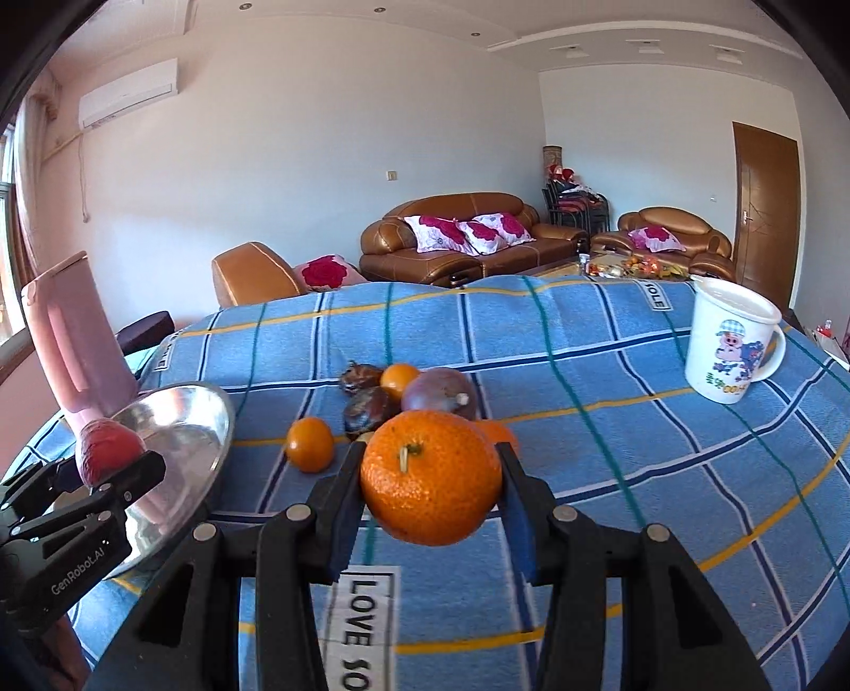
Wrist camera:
(1) Toward the big orange at 429,471: must the blue checked desk cloth at 574,361 shift left or right in the frame?
Solution: left
(2) Does the big orange at 429,471 measure narrower than 3 cm? Return a boolean.
Solution: false
(3) In comparison to the big orange at 429,471, how is the blue checked desk cloth at 574,361 placed relative to the camera: farther or closer?
Solution: farther
(4) To get the big orange at 429,471 onto the blue checked desk cloth at 574,361, is the required image direction down or up?
Solution: up
